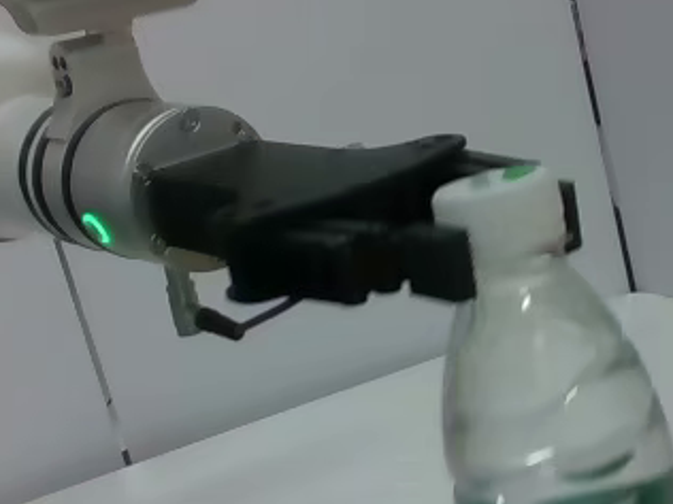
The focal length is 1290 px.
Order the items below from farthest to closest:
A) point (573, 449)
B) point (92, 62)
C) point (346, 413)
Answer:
point (346, 413)
point (92, 62)
point (573, 449)

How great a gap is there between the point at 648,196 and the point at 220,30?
0.333 m

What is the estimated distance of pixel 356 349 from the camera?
0.958m

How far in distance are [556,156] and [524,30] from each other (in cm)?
9.8

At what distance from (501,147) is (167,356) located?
0.290 meters

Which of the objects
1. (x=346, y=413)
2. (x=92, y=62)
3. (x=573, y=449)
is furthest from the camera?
(x=346, y=413)

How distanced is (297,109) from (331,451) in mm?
250

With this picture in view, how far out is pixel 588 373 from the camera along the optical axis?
33.0cm

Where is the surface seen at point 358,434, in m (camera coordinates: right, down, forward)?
(0.014, 0.120, 0.841)

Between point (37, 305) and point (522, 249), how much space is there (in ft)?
2.005

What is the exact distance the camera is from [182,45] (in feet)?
2.924

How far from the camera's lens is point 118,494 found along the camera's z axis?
0.849 m

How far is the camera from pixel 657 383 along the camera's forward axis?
0.789 metres

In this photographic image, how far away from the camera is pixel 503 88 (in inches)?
37.75

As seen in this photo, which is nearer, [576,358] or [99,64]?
[576,358]

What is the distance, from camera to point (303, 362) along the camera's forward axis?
37.30 inches

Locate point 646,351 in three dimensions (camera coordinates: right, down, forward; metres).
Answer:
(0.208, 0.067, 0.854)

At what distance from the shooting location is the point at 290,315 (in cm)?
94.1

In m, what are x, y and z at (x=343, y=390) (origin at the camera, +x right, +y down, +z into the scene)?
(0.005, 0.103, 0.958)

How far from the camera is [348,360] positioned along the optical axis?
3.141ft

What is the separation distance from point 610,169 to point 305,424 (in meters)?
0.311

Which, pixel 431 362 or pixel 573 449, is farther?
pixel 431 362

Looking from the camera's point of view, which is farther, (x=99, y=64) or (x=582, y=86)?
(x=582, y=86)
